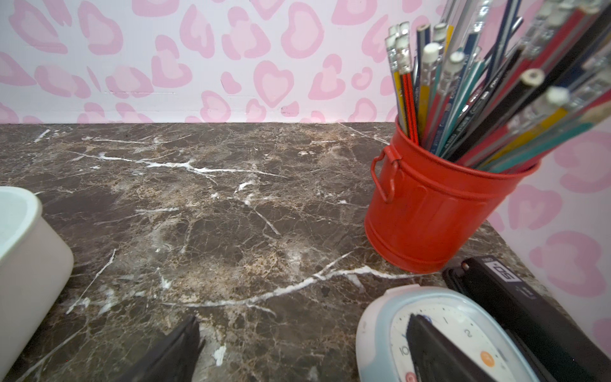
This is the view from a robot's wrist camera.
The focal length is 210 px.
in gripper frame, up/down to the clock at <380, 323>?
a) down: 5 centimetres
b) up: 5 centimetres
a
The clock at <380, 323>, left of the hand or right of it?
a) right
b) left
a
